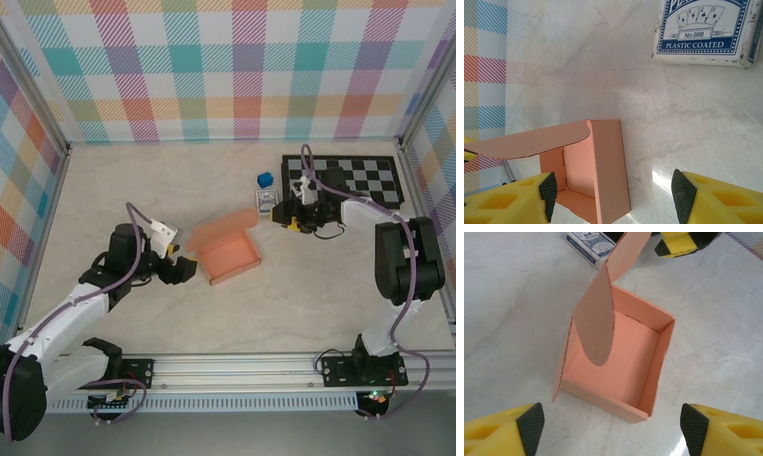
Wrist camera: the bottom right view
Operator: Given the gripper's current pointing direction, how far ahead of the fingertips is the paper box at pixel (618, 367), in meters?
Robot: Roughly 0.137 m
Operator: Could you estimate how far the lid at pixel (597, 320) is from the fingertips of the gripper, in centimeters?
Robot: Roughly 4.9 cm
